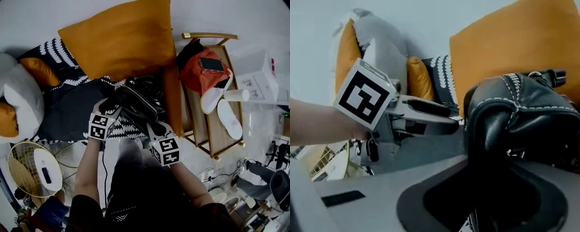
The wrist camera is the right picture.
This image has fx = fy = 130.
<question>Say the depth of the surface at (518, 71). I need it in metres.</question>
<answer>0.294 metres</answer>
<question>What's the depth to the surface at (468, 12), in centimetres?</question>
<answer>45.0 centimetres</answer>
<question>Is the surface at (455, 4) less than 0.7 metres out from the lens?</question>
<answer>yes</answer>
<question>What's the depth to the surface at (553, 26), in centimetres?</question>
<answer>20.1 centimetres</answer>
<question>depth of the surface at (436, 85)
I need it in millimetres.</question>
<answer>822 millimetres</answer>
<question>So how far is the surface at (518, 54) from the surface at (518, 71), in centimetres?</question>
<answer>4.9 centimetres</answer>
